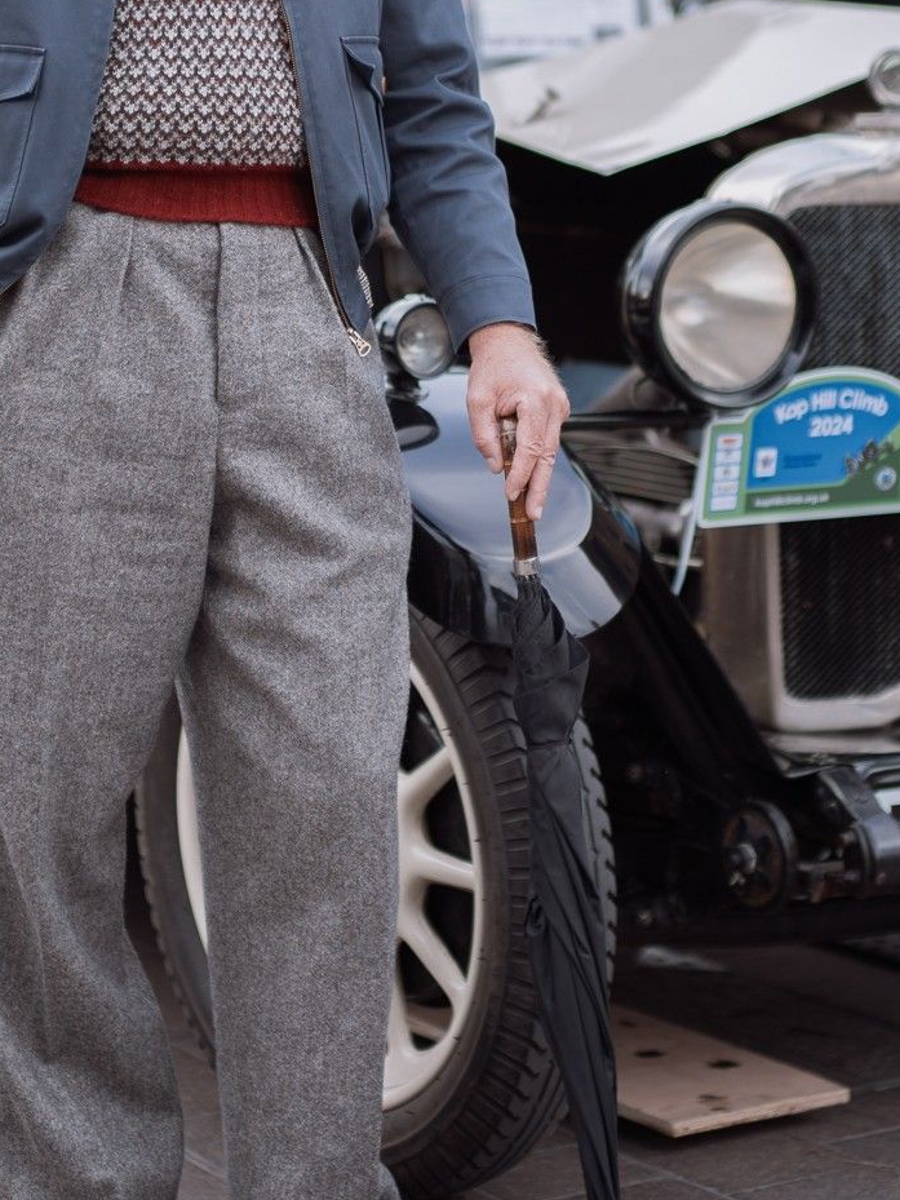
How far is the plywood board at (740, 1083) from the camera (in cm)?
369.7
